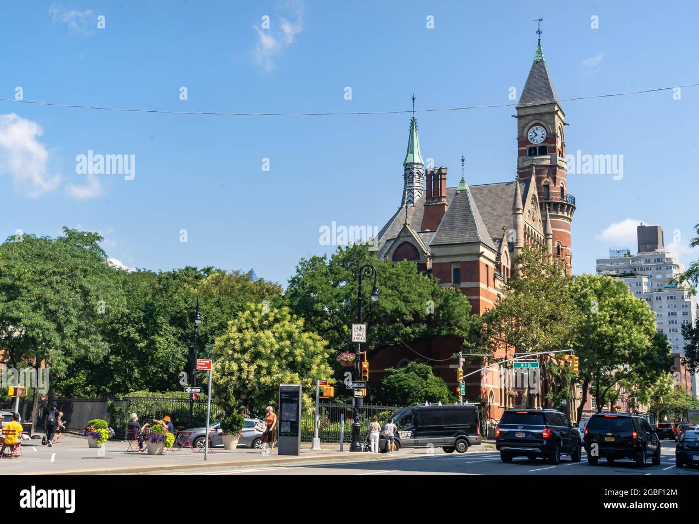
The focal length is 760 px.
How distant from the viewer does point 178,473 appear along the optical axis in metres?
19.5

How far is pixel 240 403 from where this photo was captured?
147 feet

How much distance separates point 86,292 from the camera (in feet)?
147

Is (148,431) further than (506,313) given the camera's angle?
No

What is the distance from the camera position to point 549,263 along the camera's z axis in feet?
200

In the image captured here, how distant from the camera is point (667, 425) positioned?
68.3 metres

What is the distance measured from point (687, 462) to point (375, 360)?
40.7 metres

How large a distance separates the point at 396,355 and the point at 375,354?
108 inches

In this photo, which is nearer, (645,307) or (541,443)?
(541,443)

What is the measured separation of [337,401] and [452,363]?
11.1 metres

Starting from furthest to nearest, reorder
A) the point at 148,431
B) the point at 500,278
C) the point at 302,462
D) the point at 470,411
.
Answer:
1. the point at 500,278
2. the point at 470,411
3. the point at 148,431
4. the point at 302,462

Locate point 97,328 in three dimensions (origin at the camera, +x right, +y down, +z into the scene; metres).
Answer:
(-15.49, 4.10, 47.02)

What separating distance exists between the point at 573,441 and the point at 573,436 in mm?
208

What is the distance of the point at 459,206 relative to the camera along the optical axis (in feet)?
213

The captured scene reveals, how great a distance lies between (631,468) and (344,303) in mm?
34646

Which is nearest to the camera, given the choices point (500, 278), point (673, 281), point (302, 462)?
point (302, 462)

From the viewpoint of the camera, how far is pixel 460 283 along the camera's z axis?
62447mm

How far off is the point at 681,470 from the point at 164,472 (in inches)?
645

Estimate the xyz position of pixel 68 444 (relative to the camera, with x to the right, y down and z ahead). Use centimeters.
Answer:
(-1325, 863, 3605)

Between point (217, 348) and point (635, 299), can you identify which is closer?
point (217, 348)

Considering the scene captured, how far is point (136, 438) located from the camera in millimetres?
31975

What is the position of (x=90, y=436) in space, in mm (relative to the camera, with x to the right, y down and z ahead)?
(-10459, 7021, 30802)

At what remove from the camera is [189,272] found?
7530cm
